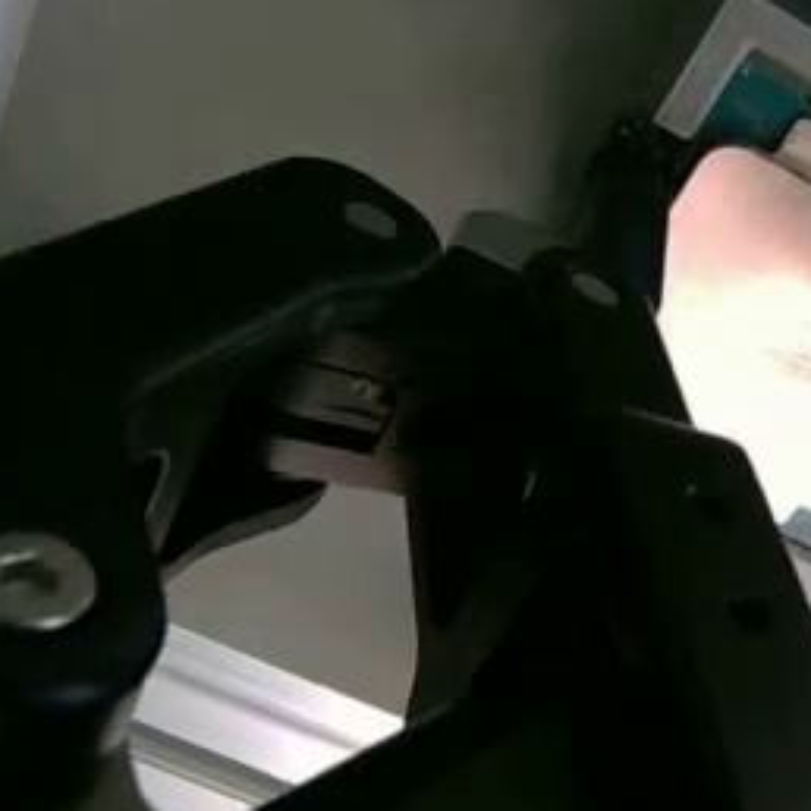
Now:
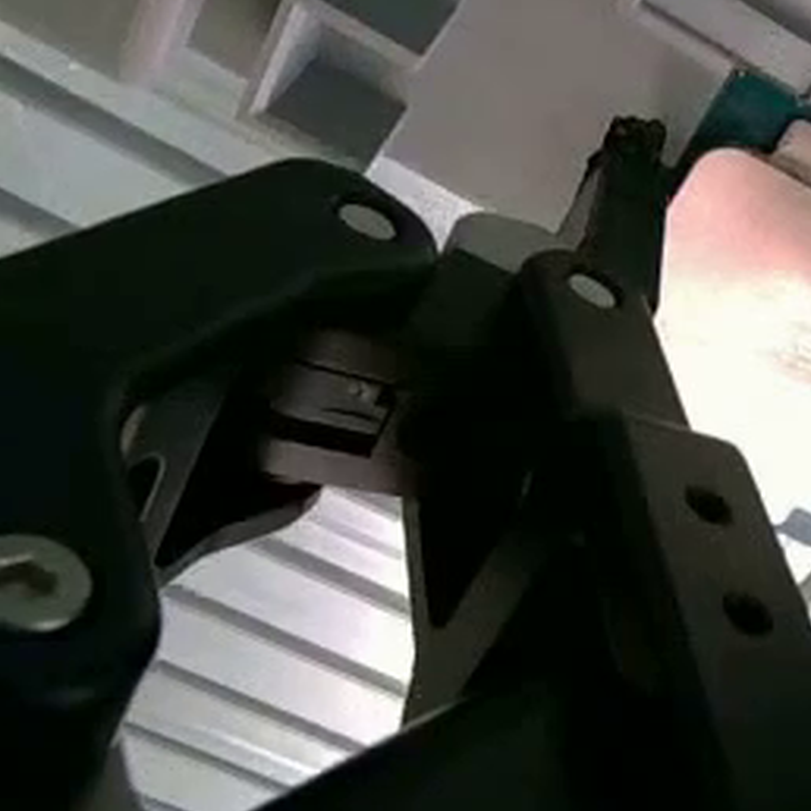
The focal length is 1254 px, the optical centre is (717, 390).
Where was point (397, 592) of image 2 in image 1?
out of view
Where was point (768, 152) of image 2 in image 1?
moved
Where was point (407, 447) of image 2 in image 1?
on the gripper
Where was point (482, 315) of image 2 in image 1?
on the gripper
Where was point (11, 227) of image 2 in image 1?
out of view
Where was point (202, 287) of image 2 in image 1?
on the gripper
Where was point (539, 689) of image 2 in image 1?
on the gripper
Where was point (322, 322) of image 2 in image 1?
on the gripper
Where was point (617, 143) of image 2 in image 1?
on the gripper
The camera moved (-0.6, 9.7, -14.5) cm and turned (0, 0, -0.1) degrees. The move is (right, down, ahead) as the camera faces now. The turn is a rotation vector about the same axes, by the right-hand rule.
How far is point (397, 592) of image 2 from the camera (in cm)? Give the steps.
In image 1: out of view, so can't triangulate
Depth by eye ≈ 43.9 cm
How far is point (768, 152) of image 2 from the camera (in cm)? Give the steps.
In image 1: it moved, so can't triangulate
Depth by eye ≈ 13.4 cm
